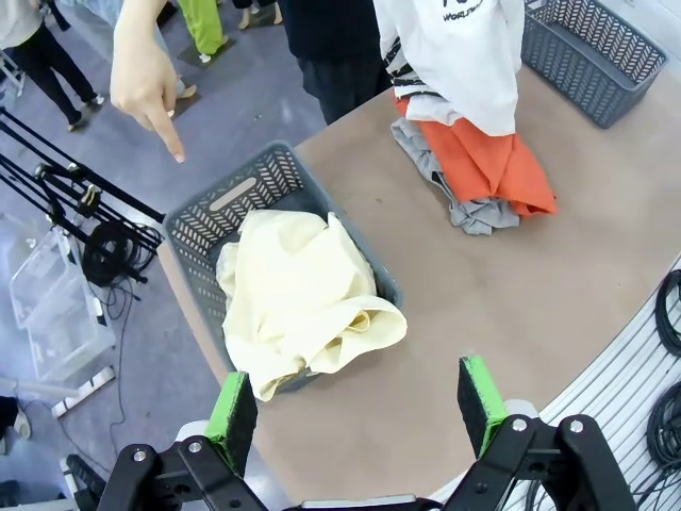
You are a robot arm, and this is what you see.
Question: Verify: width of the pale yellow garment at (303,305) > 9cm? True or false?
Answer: True

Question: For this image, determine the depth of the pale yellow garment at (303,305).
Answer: I'd estimate 0.467m.

